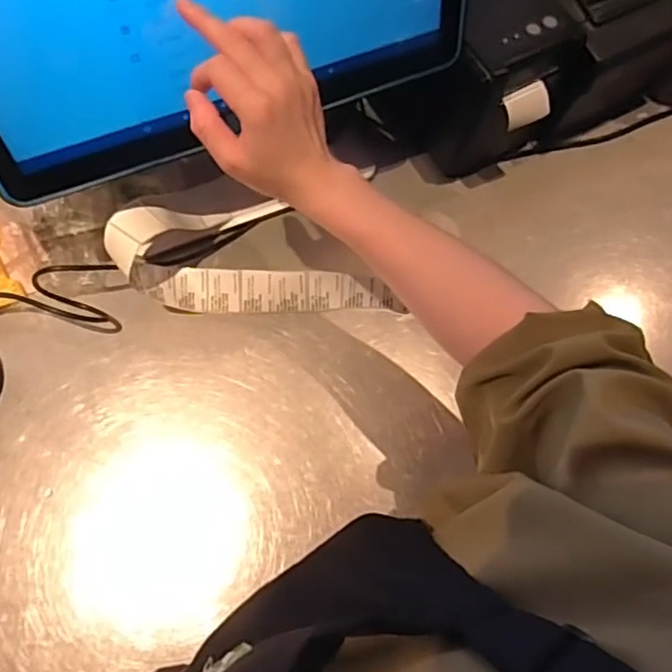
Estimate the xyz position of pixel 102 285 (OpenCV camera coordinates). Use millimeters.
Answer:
(-227, -49, 578)

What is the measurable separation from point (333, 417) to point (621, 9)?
457 mm

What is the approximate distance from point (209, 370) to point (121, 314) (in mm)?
100

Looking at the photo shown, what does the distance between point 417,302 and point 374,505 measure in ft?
0.709

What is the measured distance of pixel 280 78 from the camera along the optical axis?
374mm

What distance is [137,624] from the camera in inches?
19.44

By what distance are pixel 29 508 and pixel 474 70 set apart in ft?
1.756

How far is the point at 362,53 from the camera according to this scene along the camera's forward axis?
476 millimetres

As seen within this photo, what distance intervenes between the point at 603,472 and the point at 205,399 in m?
0.374

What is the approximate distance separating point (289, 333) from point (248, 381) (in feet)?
0.194

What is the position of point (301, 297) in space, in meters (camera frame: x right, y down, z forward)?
(-0.034, -0.037, 0.572)

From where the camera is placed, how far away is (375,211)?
399mm

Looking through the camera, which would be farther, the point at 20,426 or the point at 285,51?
the point at 20,426

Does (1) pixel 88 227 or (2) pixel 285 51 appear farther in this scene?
(1) pixel 88 227

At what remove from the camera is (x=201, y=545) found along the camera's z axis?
526 mm

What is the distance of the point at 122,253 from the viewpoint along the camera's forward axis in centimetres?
50.7

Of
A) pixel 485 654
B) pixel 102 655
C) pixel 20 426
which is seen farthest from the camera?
pixel 20 426

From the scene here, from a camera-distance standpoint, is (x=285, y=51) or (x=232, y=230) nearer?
(x=285, y=51)

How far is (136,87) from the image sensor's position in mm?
421

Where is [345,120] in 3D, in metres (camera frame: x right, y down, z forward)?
(0.009, -0.232, 0.646)

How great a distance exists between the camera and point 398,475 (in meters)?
0.536

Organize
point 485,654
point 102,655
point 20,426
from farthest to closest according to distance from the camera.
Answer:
point 20,426, point 102,655, point 485,654

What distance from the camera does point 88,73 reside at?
0.403 meters
